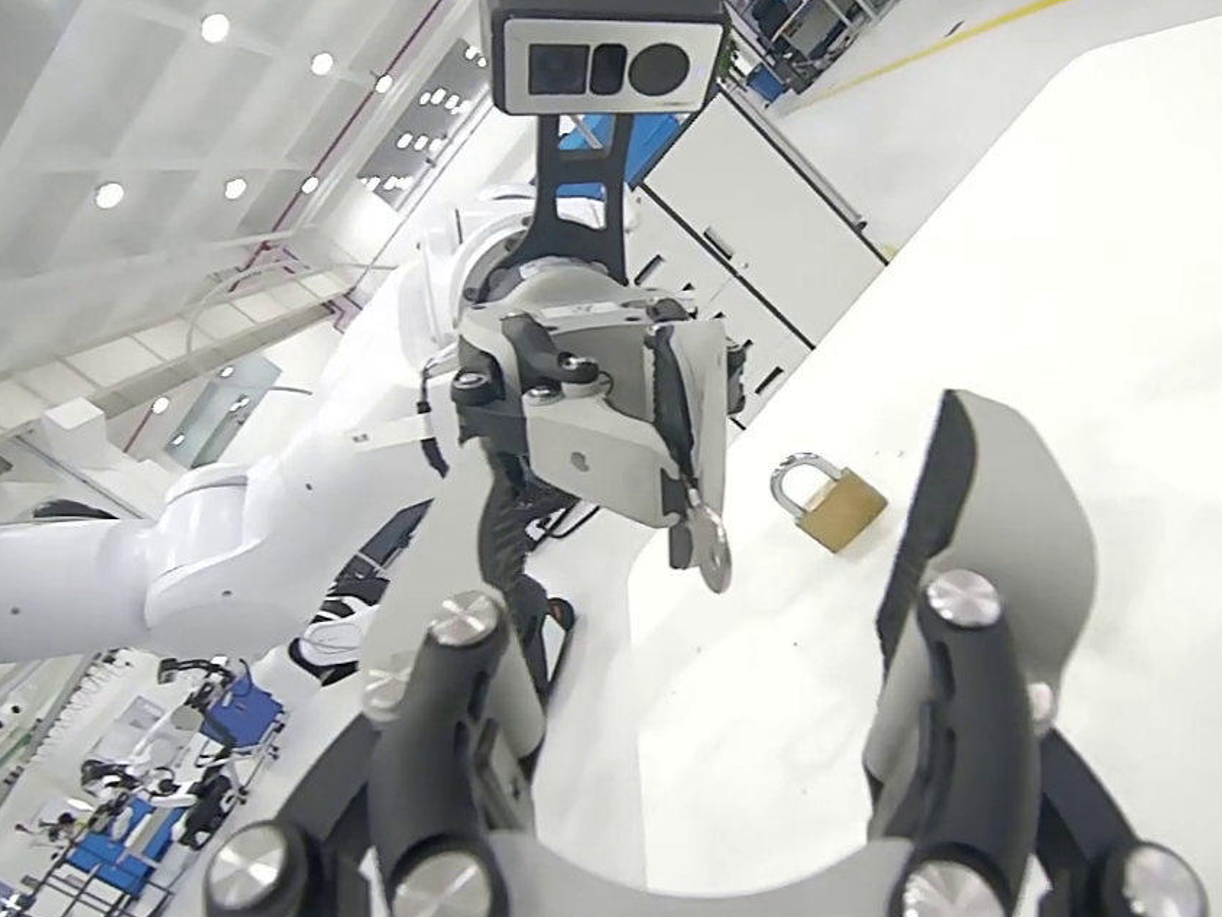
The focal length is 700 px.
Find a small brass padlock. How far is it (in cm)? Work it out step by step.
Location: (846, 506)
Endpoints: (798, 525), (848, 468)
Size in the image = √((848 − 798)² + (525 − 468)²) = 76 px
Actual size ≈ 4.2 cm
Distance from the camera = focal length × actual size / size in the image = 700 × 4.2 / 76 = 38.7 cm
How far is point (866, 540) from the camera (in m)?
0.381
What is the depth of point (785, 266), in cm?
236.2
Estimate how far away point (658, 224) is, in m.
2.249
